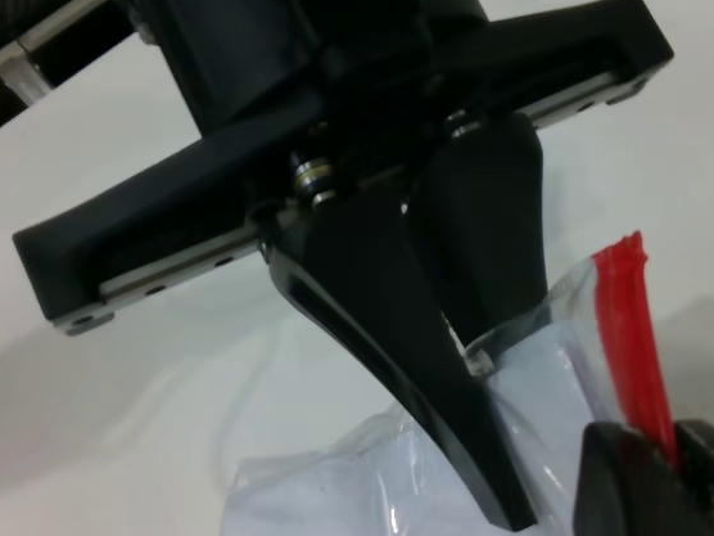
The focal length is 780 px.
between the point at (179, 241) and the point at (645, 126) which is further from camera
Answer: the point at (645, 126)
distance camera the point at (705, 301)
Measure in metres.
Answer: roughly 0.275 meters
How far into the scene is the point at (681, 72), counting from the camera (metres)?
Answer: roughly 0.345 meters
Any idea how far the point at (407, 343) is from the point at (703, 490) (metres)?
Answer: roughly 0.053 meters
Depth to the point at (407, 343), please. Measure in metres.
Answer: roughly 0.144 meters
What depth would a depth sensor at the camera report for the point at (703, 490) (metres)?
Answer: roughly 0.116 meters
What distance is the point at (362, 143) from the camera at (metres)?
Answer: roughly 0.158 meters
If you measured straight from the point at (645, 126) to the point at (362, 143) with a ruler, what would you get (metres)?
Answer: roughly 0.218 meters
